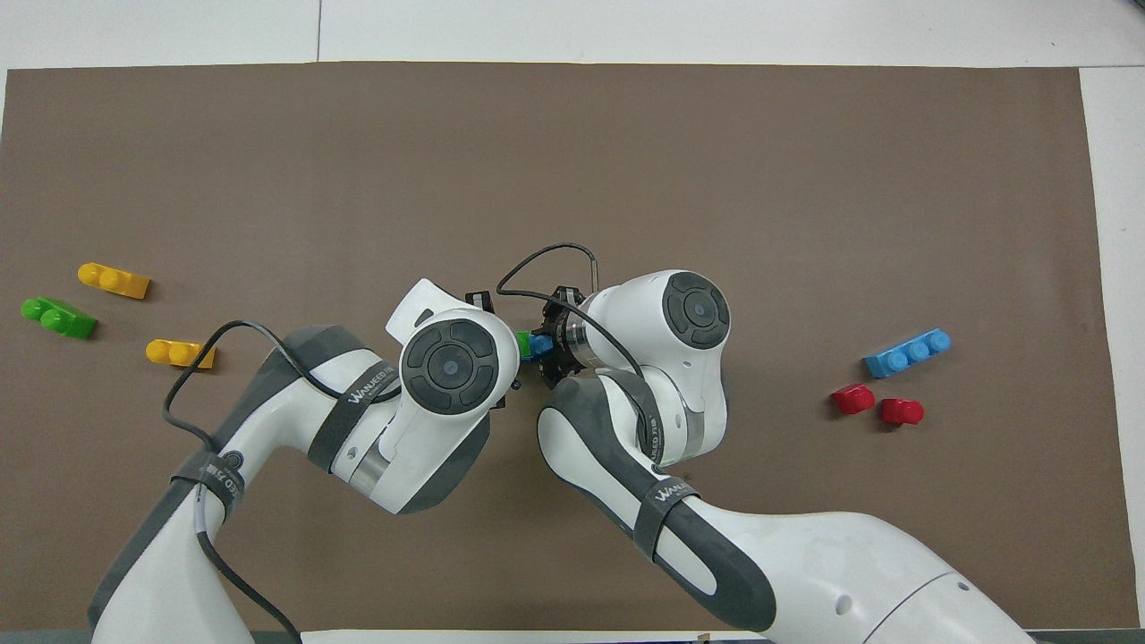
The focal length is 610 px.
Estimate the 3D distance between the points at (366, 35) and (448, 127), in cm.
19.2
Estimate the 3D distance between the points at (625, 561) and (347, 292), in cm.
53.2
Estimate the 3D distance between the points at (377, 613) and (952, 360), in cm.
85.5
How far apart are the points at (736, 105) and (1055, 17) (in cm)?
50.2
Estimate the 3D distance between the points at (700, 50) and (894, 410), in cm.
58.0
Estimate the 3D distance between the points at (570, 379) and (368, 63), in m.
0.63
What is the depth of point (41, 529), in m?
0.82
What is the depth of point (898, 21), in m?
0.91
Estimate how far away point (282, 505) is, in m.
0.82
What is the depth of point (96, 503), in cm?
82.8
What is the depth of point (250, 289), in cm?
85.8
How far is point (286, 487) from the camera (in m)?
0.82
